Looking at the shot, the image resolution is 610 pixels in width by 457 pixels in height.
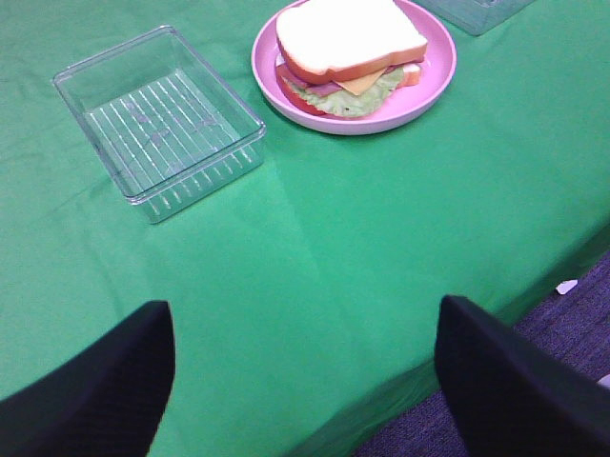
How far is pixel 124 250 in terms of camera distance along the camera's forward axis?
40.6cm

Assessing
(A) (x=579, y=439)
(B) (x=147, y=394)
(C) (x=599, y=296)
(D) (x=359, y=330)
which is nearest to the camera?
(A) (x=579, y=439)

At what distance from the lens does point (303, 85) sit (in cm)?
46.5

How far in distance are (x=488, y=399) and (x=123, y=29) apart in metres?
0.608

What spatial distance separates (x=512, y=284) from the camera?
0.380 metres

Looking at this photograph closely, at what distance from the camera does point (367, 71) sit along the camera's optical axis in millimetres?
464

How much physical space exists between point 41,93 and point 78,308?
0.898 ft

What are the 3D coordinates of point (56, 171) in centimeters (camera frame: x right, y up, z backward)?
(-23.8, 3.5, -45.8)

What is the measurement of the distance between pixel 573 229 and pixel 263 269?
26.5 centimetres

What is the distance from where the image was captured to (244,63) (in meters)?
0.536

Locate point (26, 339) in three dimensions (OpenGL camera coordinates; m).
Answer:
(-0.214, -0.102, -0.367)

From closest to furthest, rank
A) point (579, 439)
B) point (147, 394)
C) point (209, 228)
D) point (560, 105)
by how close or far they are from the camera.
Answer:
point (579, 439), point (147, 394), point (209, 228), point (560, 105)

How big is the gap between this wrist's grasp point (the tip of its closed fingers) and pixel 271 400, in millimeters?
238

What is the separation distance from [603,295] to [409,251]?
3.477ft

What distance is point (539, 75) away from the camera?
50.3 cm

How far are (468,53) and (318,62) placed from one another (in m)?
0.188

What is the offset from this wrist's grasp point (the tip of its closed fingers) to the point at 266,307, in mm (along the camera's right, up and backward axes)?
(-29, -47, -252)

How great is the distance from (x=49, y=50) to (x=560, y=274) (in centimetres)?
60.5

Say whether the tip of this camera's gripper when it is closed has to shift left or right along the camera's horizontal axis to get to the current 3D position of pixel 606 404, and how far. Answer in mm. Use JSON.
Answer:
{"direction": "right", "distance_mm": 46}

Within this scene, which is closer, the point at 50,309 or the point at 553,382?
the point at 553,382

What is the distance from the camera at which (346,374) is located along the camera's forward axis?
342mm

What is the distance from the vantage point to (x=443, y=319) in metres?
0.115

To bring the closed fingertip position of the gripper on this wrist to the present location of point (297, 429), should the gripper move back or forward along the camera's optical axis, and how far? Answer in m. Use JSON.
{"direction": "forward", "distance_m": 0.203}

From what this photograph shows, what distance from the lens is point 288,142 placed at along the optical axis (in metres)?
0.467

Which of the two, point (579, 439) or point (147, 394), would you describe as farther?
point (147, 394)

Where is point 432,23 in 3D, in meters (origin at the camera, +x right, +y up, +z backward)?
(0.141, 0.201, -0.517)
